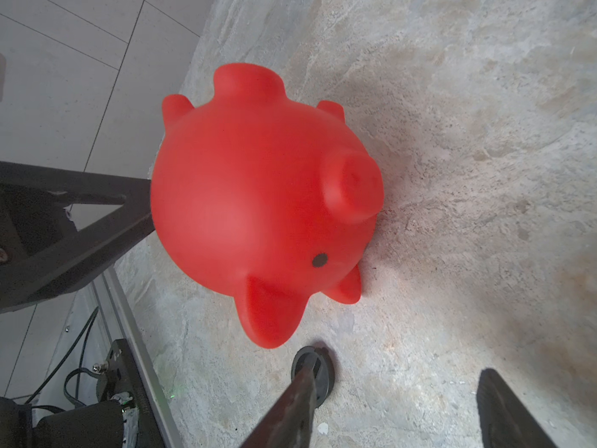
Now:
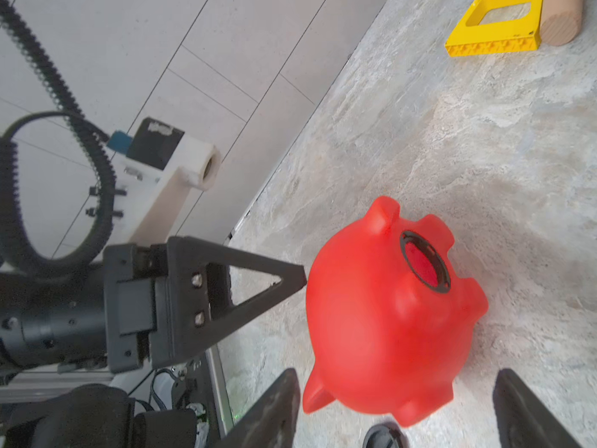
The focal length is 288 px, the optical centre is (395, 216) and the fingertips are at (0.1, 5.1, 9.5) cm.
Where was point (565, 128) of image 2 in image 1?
out of view
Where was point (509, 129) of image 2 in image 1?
out of view
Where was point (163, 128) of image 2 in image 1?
out of view
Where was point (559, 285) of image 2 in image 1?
[465, 142]
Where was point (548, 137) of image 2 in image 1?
out of view
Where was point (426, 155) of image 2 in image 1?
[319, 48]
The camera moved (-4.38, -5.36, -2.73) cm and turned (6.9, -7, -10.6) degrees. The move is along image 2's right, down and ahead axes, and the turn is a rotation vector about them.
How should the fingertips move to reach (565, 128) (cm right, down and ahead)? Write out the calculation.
Match in image 1: out of view, so can't triangulate
Estimated depth ≈ 22.8 cm
Right of the camera ≈ 13.5 cm
Down from the camera ≈ -6.6 cm
From the fingertips = (right, down, depth) - fingertips = (13.5, -6.6, 22.8) - (0.1, 5.1, 9.5) = (13.4, -11.7, 13.3) cm
Is that point where the fingertips would close? no
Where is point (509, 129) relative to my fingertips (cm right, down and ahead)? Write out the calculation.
Match in image 1: out of view, so can't triangulate
Estimated depth ≈ 25.6 cm
Right of the camera ≈ 10.1 cm
Down from the camera ≈ -7.2 cm
From the fingertips = (right, down, depth) - fingertips = (10.1, -7.2, 25.6) - (0.1, 5.1, 9.5) = (10.0, -12.3, 16.1) cm
Is that point where the fingertips would close? no
